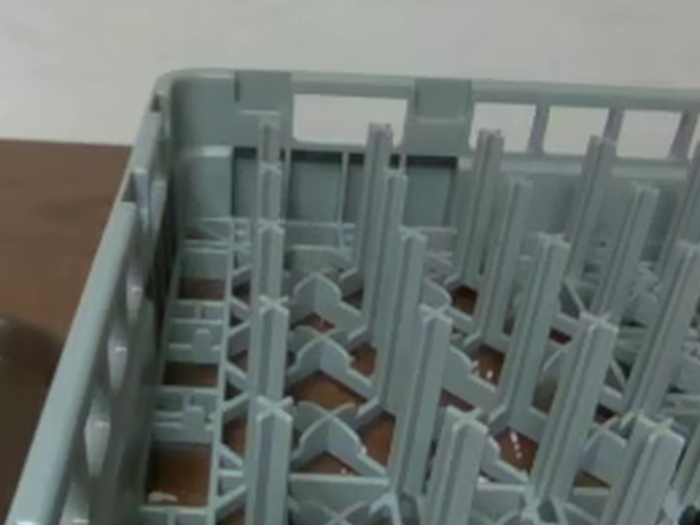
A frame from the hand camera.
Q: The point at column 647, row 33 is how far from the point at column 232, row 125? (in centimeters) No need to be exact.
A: Straight line: 29cm.
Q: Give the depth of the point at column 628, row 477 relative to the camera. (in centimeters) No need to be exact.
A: Around 26cm.
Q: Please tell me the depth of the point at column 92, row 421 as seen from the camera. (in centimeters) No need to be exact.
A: Its depth is about 24cm.
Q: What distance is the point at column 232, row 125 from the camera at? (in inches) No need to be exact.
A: The depth is 18in.
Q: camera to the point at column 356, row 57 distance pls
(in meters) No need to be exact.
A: Depth: 0.58m.
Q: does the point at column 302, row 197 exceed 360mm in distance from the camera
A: Yes.
